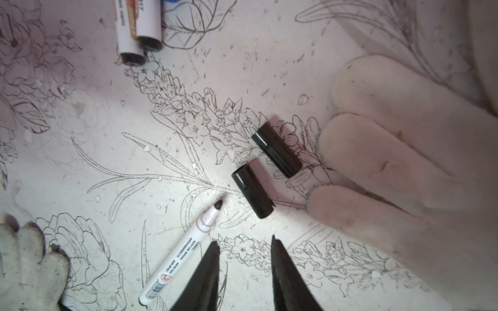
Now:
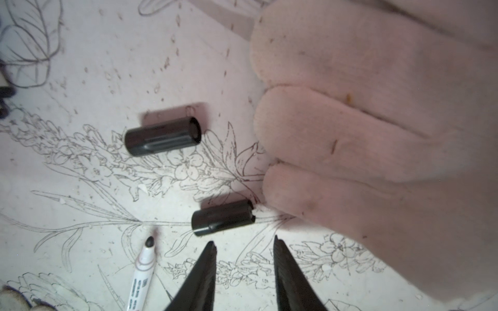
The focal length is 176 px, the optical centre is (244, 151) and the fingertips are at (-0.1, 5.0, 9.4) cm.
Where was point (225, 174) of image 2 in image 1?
[312, 158]
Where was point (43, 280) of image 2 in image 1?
[76, 225]
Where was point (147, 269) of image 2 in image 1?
[206, 231]
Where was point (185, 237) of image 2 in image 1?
[249, 211]
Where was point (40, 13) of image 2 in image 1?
[217, 0]
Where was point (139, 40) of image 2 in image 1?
[285, 36]
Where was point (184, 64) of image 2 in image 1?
[313, 63]
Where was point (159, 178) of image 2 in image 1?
[250, 148]
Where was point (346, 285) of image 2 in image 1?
[390, 299]
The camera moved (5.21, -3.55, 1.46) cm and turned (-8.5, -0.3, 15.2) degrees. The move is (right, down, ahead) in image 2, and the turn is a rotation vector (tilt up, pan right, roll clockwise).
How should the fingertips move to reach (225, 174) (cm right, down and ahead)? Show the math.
Same point in image 1: (312, 158)
Lens distortion: small
Without the rotation = (312, 158) rotated by (8.5, 0.3, -15.2) degrees = (310, 114)
Parallax in x = 310 - 225 = 85 px
Pixels from centre = 310 - 244 = 66 px
Depth = (focal length * move right - pixels from centre * move ahead) / parallax = (176 * 5.21 - 66 * 1.46) / 85 = (916.96 - 96.36) / 85 = 820.6 / 85 = 9.7 cm
Right of the camera = (x - centre x) * depth / focal length = (225 - 244) * 9.7 / 176 = -1.0 cm
Down from the camera = (y - centre y) * depth / focal length = (174 - 151) * 9.7 / 176 = 1.3 cm
From the fingertips = (right, down, depth) - fingertips = (-1.0, 1.3, 9.7) - (-0.1, 5.0, 9.4) = (-0.9, -3.7, 0.3) cm
If I closed now, would that point be between the fingertips? no
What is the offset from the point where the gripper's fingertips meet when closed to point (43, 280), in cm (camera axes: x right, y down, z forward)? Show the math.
Same point in image 1: (76, 225)
Lens distortion: small
Without the rotation = (76, 225) rotated by (8.5, 0.3, -15.2) degrees = (109, 234)
Parallax in x = 109 - 43 = 66 px
Pixels from centre = 109 - 244 = -135 px
Depth = (focal length * move right - pixels from centre * move ahead) / parallax = (176 * 5.21 - (-135) * 1.46) / 66 = (916.96 - (-197.1)) / 66 = 1114.06 / 66 = 16.9 cm
Right of the camera: about -19.4 cm
Down from the camera: about 11.8 cm
From the fingertips = (right, down, depth) - fingertips = (-19.4, 11.8, 16.9) - (-0.1, 5.0, 9.4) = (-19.3, 6.8, 7.5) cm
If I closed now, would that point be between the fingertips? no
